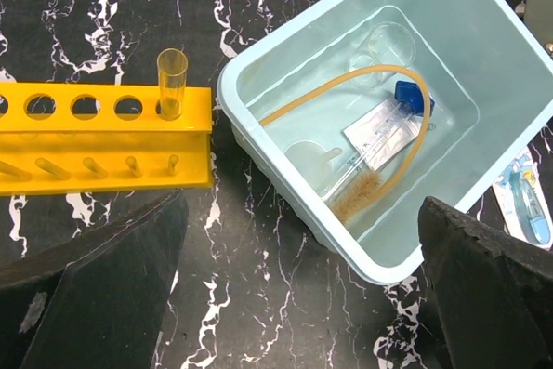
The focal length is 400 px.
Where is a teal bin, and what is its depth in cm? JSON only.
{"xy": [484, 66], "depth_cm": 44.4}
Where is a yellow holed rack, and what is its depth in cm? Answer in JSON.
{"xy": [13, 152], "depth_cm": 35.6}
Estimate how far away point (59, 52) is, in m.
0.40
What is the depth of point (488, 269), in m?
0.09
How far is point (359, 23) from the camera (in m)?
0.46
